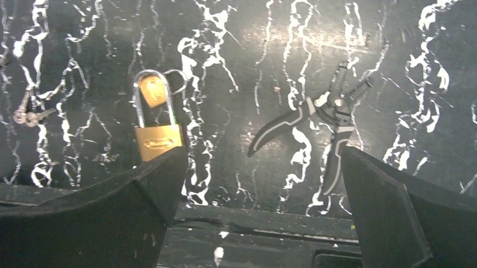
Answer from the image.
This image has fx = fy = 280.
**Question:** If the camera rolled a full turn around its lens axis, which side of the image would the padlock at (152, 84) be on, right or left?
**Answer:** left

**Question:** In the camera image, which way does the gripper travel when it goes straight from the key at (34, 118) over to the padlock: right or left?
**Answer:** right

